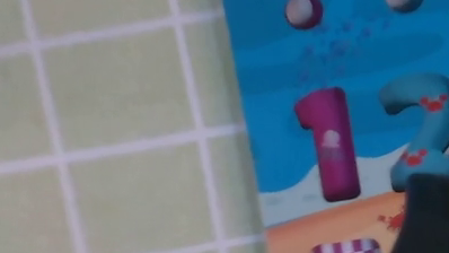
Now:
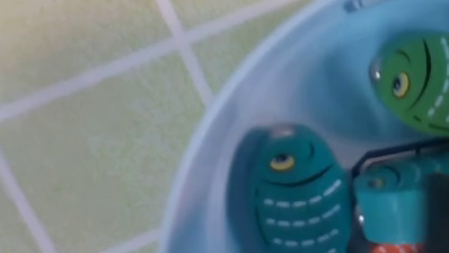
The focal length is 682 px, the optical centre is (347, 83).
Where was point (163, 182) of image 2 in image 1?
out of view
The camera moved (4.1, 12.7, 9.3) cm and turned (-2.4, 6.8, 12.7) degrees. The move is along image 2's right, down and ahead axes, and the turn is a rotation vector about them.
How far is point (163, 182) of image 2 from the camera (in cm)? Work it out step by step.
Same point in image 1: out of view, so can't triangulate
Depth by eye ≈ 15.4 cm
